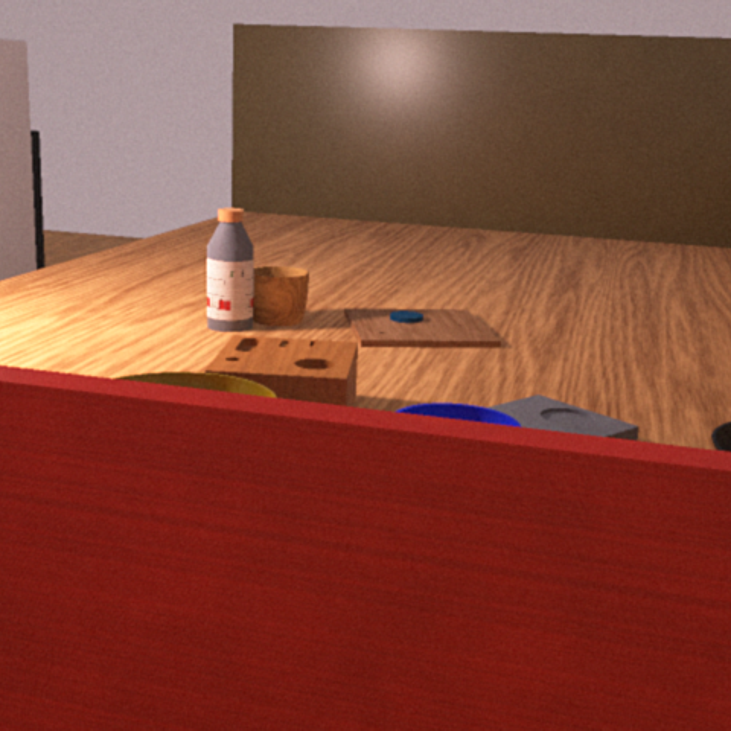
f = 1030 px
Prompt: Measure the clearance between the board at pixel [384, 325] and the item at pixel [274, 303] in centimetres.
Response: 5.5 cm.

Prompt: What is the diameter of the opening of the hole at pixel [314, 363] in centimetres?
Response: 3.7 cm.

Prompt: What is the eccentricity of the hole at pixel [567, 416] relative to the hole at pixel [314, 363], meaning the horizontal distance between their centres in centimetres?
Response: 22.8 cm.

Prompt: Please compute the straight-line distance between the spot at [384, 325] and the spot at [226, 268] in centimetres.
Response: 20.8 cm.

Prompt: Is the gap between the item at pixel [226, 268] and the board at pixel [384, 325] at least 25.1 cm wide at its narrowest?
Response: No.

